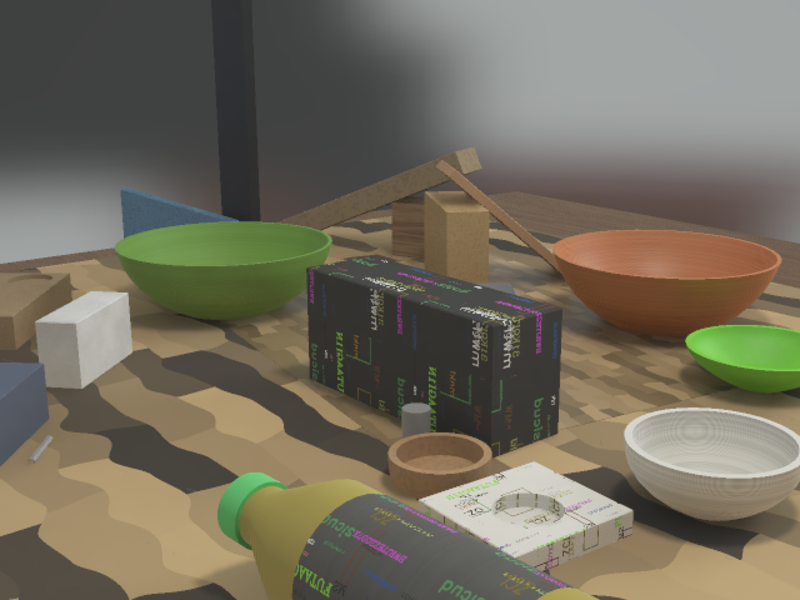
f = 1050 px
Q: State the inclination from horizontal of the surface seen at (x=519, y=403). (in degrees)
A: ~90 degrees
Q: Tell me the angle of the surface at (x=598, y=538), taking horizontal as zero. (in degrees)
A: ~90 degrees
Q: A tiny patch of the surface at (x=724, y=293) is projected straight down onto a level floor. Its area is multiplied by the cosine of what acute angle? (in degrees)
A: ~65 degrees
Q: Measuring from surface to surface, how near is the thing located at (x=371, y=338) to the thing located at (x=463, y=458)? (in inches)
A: ~0.4 inches
